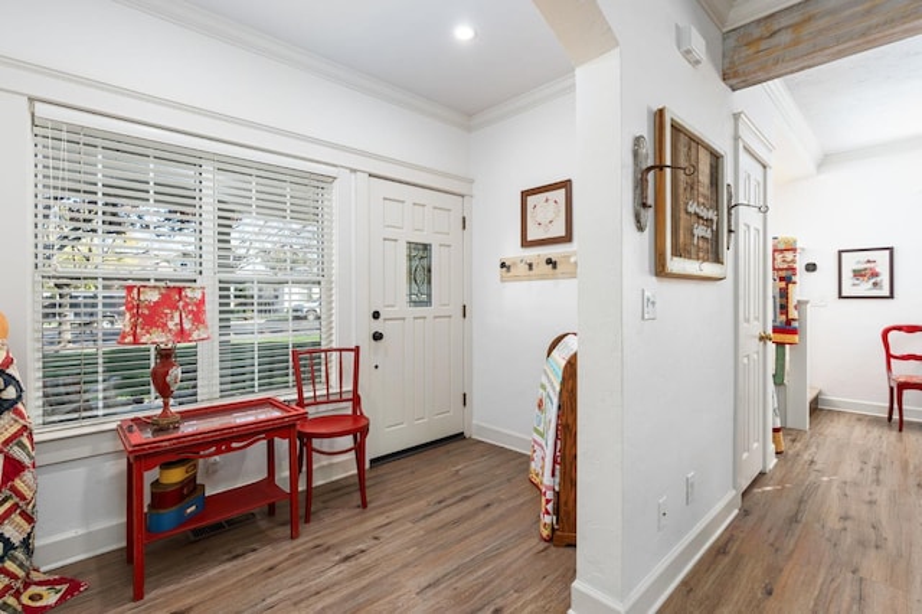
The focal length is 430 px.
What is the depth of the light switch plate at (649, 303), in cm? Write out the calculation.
Opposite edges: (646, 289), (646, 320)
True size ≈ 12.0 cm
Apparent size = 320 - 289 = 31 px
Depth = focal length × true size / apparent size = 430 × 12.0 / 31 = 166.5 cm
